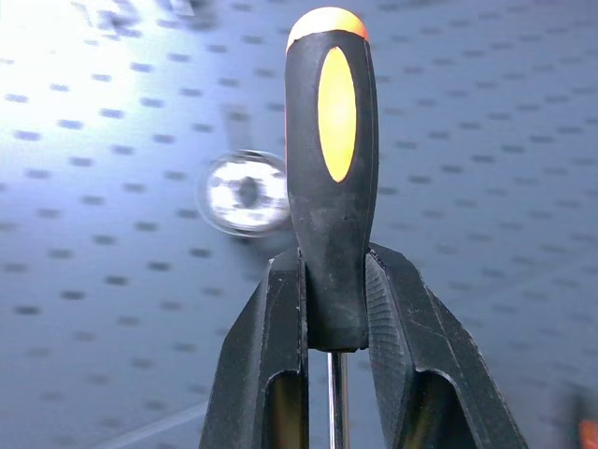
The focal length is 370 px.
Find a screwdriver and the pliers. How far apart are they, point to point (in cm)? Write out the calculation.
Screwdriver: at (331, 114), depth ≈ 8.9 cm
Pliers: at (339, 295), depth ≈ 8.8 cm
Offset in the image plane ≈ 4.4 cm
Depth offset = 8.9 - 8.8 = 0.1 cm
Total distance = sqrt(offset in the image plane^2 + depth offset^2) = sqrt(4.4^2 + 0.1^2) = 4.4 cm
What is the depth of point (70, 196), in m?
0.211
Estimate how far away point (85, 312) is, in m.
0.206
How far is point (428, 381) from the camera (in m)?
0.060
